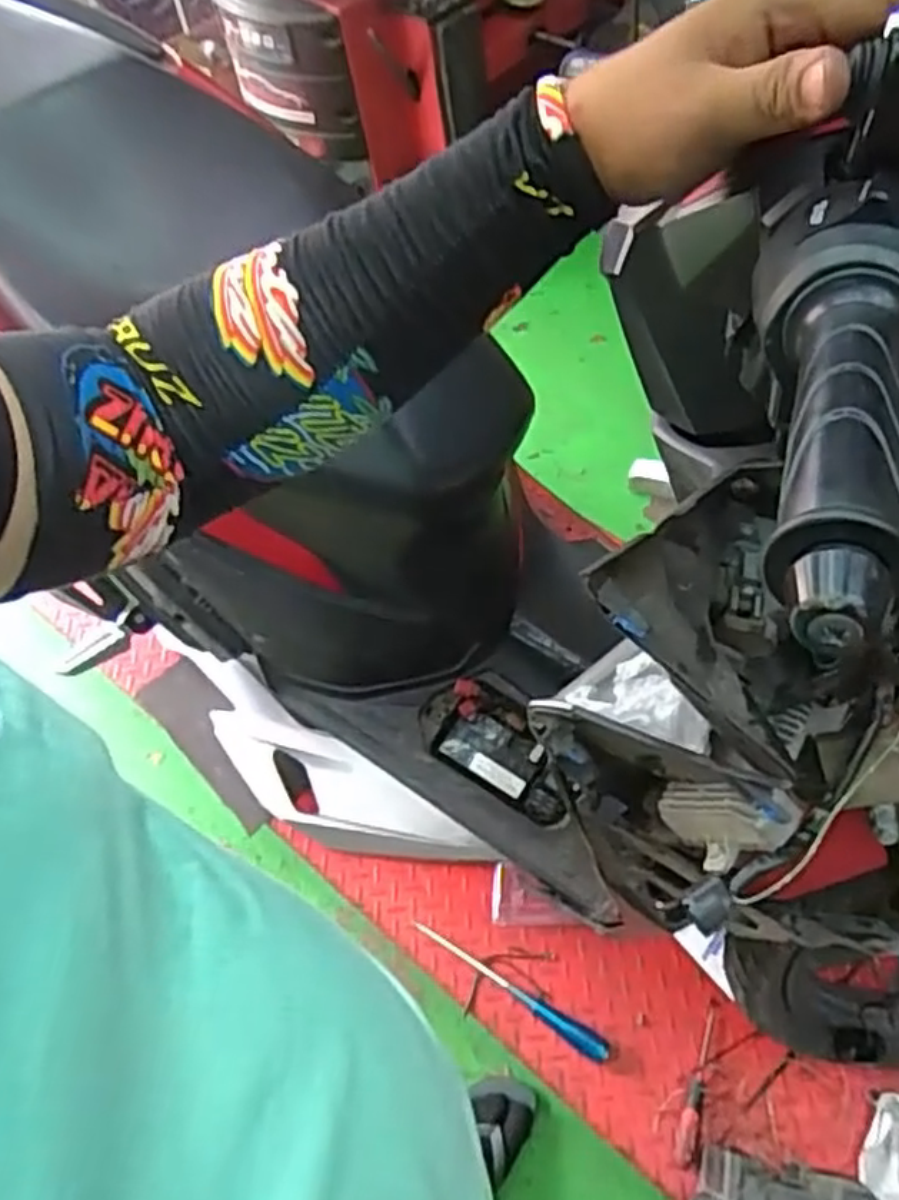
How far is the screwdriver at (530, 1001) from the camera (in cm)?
113.2
